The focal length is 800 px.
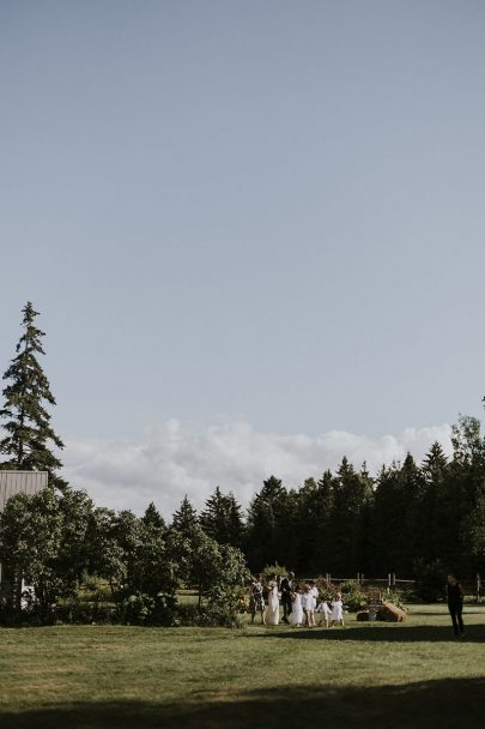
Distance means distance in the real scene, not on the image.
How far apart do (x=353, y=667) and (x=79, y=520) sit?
1524cm

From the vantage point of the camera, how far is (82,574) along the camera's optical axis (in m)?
28.7

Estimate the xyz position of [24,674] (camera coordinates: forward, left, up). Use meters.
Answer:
(15.64, 4.25, -6.04)

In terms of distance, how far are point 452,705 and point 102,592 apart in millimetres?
23972

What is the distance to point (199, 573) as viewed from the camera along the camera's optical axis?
93.6 ft

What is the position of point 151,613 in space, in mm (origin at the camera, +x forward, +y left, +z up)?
(27859, 3164, -8638)

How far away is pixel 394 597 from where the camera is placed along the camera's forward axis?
126 feet

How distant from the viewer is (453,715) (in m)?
12.1

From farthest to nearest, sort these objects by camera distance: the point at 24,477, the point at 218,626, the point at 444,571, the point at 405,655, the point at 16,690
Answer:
the point at 444,571 > the point at 24,477 > the point at 218,626 > the point at 405,655 > the point at 16,690

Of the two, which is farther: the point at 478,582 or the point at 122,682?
the point at 478,582

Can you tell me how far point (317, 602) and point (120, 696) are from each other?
2439 centimetres

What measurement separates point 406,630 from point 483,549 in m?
33.2

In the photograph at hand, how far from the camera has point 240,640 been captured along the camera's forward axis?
2228 centimetres

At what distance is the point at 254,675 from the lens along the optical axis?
15.5 m

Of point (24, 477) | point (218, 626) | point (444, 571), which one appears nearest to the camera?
point (218, 626)

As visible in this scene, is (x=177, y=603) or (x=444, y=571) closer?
(x=177, y=603)

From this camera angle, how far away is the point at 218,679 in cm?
1491

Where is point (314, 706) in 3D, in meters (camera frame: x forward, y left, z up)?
(12.48, -1.12, -5.33)

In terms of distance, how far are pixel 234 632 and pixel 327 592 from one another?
14670 mm

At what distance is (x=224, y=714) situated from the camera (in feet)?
39.2

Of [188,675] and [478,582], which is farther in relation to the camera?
[478,582]

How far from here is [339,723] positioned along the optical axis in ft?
37.6

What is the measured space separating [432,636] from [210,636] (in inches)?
260
